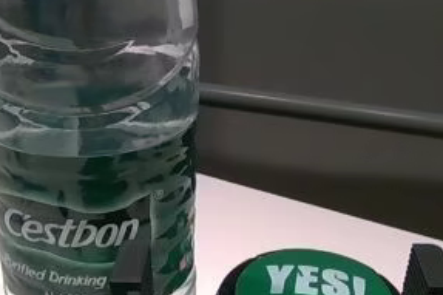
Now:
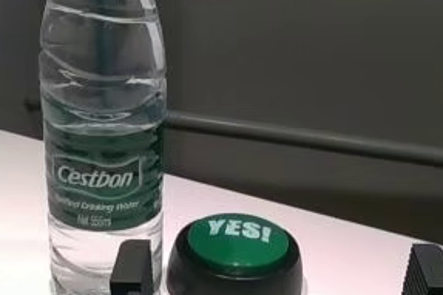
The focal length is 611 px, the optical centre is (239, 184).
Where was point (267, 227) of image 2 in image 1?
[357, 278]
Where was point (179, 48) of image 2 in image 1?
[216, 13]
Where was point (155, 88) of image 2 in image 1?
[178, 61]
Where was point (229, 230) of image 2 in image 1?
[298, 285]
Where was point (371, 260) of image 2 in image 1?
out of view
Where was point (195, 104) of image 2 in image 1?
[234, 79]
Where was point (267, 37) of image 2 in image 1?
out of view
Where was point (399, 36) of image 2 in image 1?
out of view
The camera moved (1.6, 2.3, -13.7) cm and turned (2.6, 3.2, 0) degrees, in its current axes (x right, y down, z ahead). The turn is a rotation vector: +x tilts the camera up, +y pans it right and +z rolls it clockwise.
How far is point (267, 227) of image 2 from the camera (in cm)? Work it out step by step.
Match in image 1: (357, 278)
Lens distortion: small
Corrected for the turn = (357, 278) rotated by (-2.6, -3.2, 0) degrees = (323, 306)
Parallax in y = 306 - 227 = 79 px
Pixels from centre = 306 - 184 = 122 px
Depth = (focal length * move down - pixels from centre * move ahead) / parallax = (611 * 2.3 - 122 * (-13.7)) / 79 = (1405.3 - (-1671.4)) / 79 = 3076.7 / 79 = 38.9 cm
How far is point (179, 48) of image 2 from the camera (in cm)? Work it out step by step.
Match in image 1: (216, 13)
Lens distortion: small
Corrected for the turn = (216, 13) rotated by (-2.6, -3.2, 0) degrees = (182, 42)
Parallax in y = 42 - 48 = -6 px, too small to triangulate
Estimated depth: about 95.3 cm
